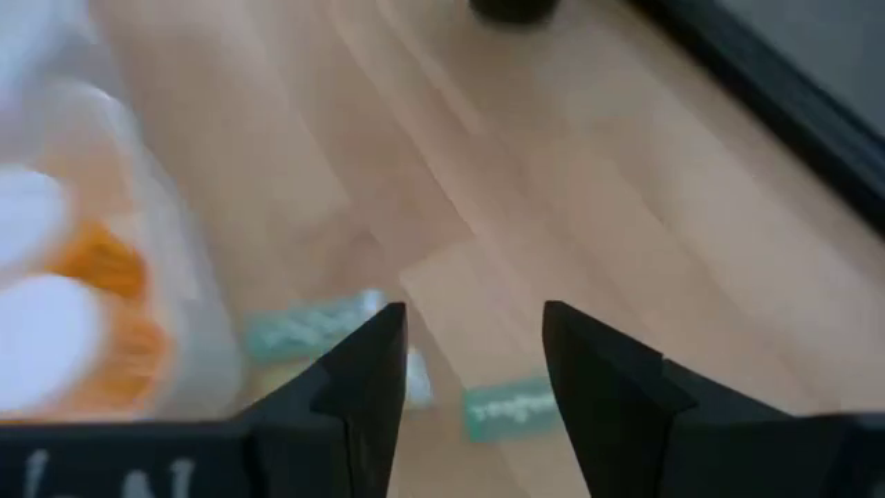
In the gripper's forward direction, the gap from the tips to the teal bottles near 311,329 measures 8 cm.
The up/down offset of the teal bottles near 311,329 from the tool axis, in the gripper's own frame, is 5 cm down.
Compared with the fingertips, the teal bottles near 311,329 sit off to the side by 7 cm to the left.
